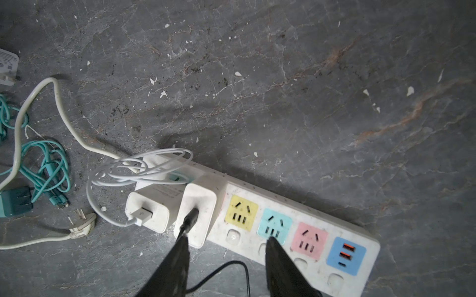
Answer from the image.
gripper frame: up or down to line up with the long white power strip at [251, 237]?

down

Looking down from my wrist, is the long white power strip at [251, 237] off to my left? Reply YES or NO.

NO

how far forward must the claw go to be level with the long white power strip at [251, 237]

about 0.075 m

